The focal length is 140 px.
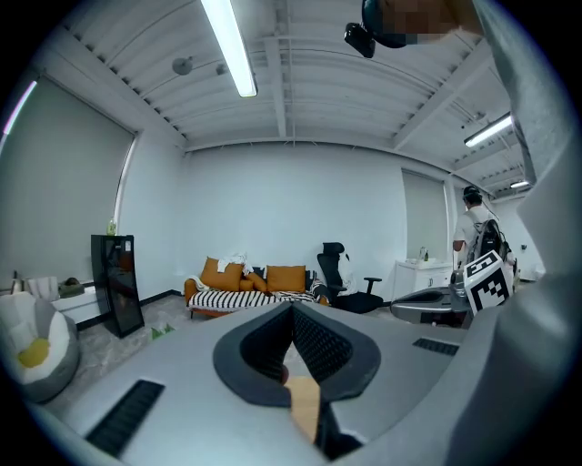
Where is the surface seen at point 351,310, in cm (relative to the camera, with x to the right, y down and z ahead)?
(61.7, 75.0, 119.3)

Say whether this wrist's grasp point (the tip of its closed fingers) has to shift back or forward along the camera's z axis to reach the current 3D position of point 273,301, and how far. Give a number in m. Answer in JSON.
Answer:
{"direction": "forward", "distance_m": 1.344}

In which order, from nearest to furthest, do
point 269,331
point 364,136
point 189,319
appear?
1. point 269,331
2. point 189,319
3. point 364,136

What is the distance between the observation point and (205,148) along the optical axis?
2.156 m

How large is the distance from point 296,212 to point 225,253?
4.198 feet

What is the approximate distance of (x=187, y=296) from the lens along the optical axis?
1.390 meters

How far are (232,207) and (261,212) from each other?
1.613ft

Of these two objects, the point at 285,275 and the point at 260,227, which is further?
the point at 260,227

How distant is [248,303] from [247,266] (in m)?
0.644

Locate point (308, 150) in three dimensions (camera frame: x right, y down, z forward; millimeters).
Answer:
(328, -1427, 2081)

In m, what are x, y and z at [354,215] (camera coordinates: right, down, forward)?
(1.009, -0.312, 2.001)

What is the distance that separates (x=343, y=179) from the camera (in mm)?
2036

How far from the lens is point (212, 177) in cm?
211.6

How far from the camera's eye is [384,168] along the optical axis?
2017 mm

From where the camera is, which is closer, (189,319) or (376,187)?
(189,319)

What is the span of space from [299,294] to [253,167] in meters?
2.047

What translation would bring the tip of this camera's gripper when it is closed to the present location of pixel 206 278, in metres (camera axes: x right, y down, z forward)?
(-1.059, 0.493, 1.451)

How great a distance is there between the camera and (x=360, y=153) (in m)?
2.045

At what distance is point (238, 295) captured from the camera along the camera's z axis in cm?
153.9

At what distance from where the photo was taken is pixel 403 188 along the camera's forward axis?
1986mm

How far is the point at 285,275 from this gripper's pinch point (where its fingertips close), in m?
1.780

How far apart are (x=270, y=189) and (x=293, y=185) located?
1.186ft

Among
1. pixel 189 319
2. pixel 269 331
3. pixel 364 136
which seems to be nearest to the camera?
pixel 269 331

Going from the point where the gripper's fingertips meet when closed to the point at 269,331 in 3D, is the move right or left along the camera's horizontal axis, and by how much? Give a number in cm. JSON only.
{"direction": "left", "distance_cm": 2.1}

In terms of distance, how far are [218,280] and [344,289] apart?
146.7 cm

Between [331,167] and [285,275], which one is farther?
[331,167]

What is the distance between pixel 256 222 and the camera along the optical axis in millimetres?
2050
